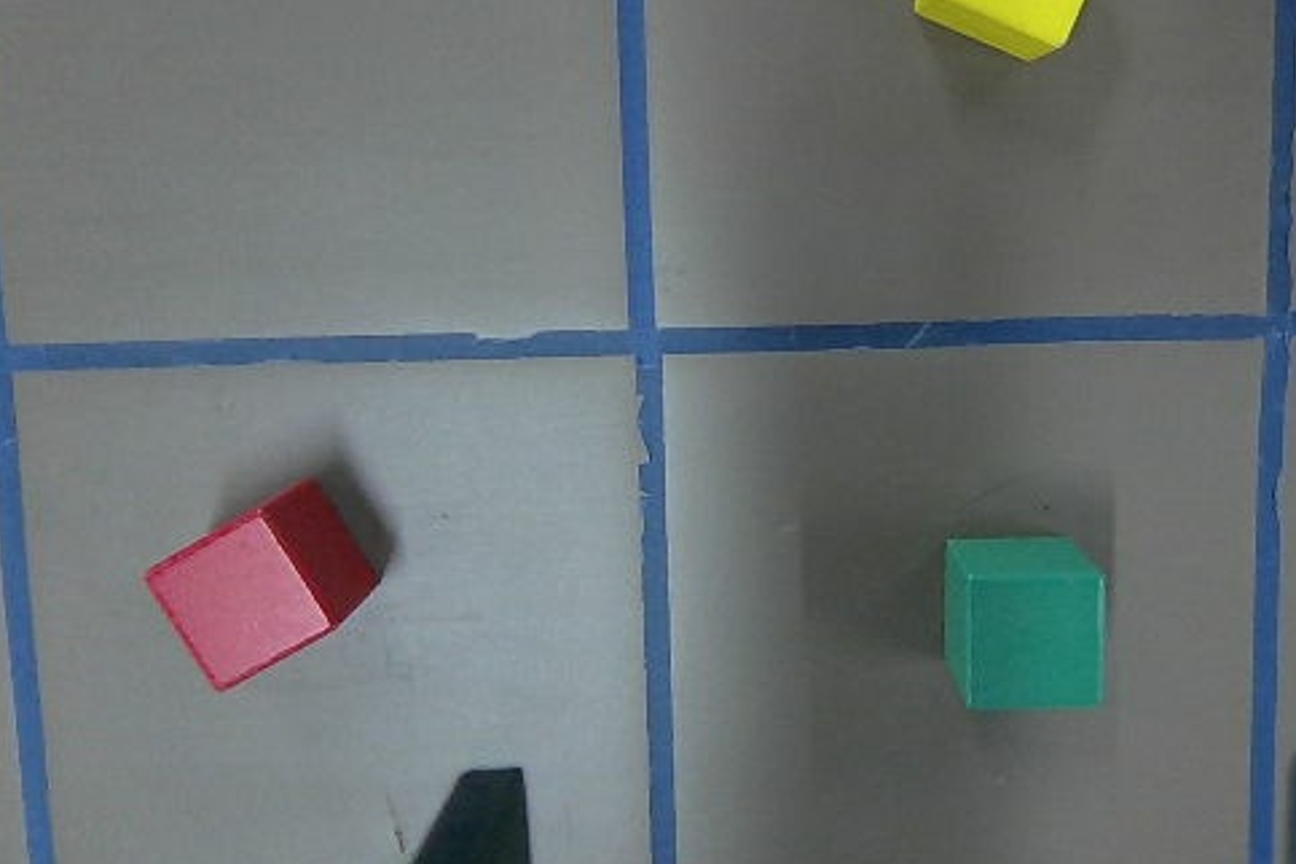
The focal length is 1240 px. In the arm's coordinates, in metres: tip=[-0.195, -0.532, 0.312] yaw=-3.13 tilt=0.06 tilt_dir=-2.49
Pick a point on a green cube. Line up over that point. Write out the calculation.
Green cube: pixel (1023, 599)
Where the gripper would land: (800, 430)
Offset right in the image ≈ 0.075 m
Offset up in the image ≈ -0.055 m
Image right, in the arm's axes = (cos(yaw), sin(yaw)) = (cos(-3.13), sin(-3.13)) = (-1.000, -0.012)
Image up, in the arm's axes = (-sin(yaw), cos(yaw)) = (0.012, -1.000)
Move = offset right × image right + offset up × image up = 0.075 × (-1.000, -0.012) + (-0.055) × (0.012, -1.000) = (-0.076, 0.054) m
Goal = tip + move = (-0.195, -0.532) + (-0.076, 0.054) = (-0.271, -0.478) m
Distance to move = √((-0.076)² + 0.054²) = 0.093 m
Lined up before the move (within 0.02 m)? 0.093 ≥ 0.02, so no
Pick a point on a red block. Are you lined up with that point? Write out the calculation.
Red block: pixel (277, 578)
Where the gripper would land: (800, 430)
Offset right in the image ≈ -0.180 m
Offset up in the image ≈ -0.039 m
Image right, in the arm's axes = (cos(yaw), sin(yaw)) = (cos(-3.13), sin(-3.13)) = (-1.000, -0.012)
Image up, in the arm's axes = (-sin(yaw), cos(yaw)) = (0.012, -1.000)
Move = offset right × image right + offset up × image up = -0.180 × (-1.000, -0.012) + (-0.039) × (0.012, -1.000) = (0.180, 0.041) m
Goal = tip + move = (-0.195, -0.532) + (0.180, 0.041) = (-0.015, -0.491) m
Distance to move = √(0.180² + 0.041²) = 0.185 m
Lined up (within 0.02 m)? 0.185 ≥ 0.02, so no
